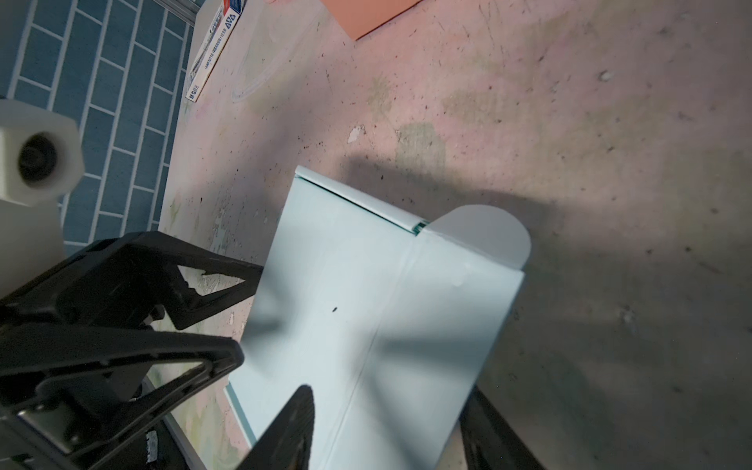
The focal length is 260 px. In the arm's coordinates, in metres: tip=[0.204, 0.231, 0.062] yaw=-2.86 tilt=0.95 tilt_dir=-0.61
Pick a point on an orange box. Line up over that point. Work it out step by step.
Orange box: at (361, 23)
Going straight down, the gripper lands at: (391, 393)
Error right in the image ≈ -0.047 m
Error up in the image ≈ 0.221 m
Image right, in the arm's axes = (cos(yaw), sin(yaw)) = (cos(-2.86), sin(-2.86)) = (-0.961, -0.278)
Image up, in the arm's axes = (-sin(yaw), cos(yaw)) = (0.278, -0.961)
Move = error right · image right + error up · image up = -0.047 · (-0.961, -0.278) + 0.221 · (0.278, -0.961) = (0.107, -0.199) m
New position = tip + move = (0.204, 0.231) + (0.107, -0.199) = (0.311, 0.032) m
Length of the move = √(0.107² + (-0.199)²) = 0.226 m
Already lined up (within 0.02 m)? 0.226 ≥ 0.02, so no
